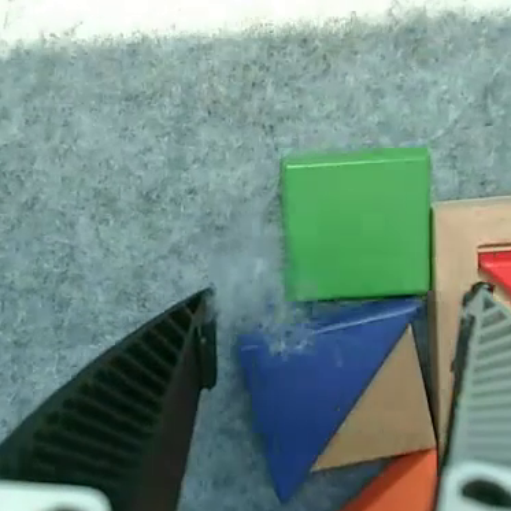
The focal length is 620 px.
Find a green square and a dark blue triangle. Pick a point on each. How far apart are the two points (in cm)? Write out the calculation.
Green square: pixel (354, 206), depth ≈ 14.7 cm
Dark blue triangle: pixel (304, 391), depth ≈ 15.8 cm
Gap across the image ≈ 4.8 cm
Depth gap = 15.8 − 14.7 = 1.1 cm
Distance = √(gap across the image² + depth gap²) = √(4.8² + 1.1²) = 4.9 cm
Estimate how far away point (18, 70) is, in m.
0.153
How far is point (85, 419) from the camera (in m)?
0.093
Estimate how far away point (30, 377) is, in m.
0.172
